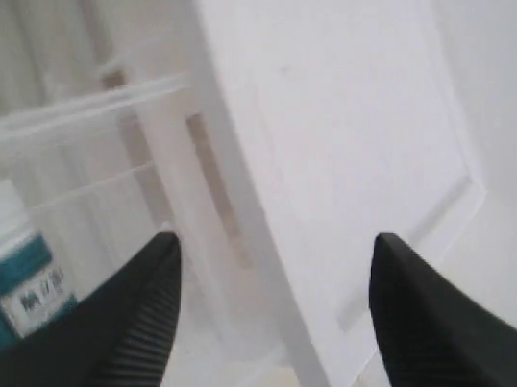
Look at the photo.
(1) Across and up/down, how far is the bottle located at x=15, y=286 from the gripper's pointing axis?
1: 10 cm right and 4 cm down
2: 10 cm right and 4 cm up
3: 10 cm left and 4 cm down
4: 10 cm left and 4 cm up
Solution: 3
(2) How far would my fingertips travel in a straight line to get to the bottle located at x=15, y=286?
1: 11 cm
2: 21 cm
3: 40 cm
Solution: 1
